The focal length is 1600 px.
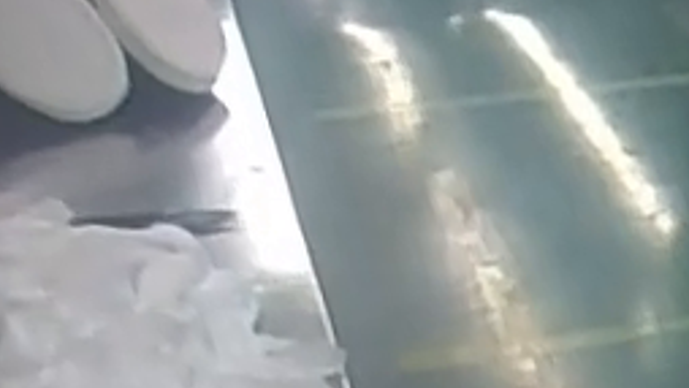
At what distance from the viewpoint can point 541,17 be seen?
61.84 inches

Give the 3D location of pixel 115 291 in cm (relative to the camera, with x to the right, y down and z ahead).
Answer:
(-11.7, 5.0, 82.9)

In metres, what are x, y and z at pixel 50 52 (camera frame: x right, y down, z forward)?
(-0.208, -0.100, 1.158)

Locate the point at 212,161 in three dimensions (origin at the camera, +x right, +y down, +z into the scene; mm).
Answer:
(-92, -23, 1135)

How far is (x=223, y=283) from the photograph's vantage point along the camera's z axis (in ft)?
3.04

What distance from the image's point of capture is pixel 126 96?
3.802 ft

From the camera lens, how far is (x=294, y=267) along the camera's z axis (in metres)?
1.04

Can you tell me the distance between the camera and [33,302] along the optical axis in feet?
2.63

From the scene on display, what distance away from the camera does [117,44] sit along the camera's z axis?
3.831 ft

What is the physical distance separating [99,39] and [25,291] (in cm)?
39.2

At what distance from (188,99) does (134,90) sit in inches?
1.53

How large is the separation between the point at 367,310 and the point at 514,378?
0.23 meters

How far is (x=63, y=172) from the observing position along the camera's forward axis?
1.14 metres

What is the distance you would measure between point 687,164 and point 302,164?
0.962 ft

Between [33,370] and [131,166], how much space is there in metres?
0.38

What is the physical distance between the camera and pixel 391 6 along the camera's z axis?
162.0cm

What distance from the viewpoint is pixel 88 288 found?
0.83 m
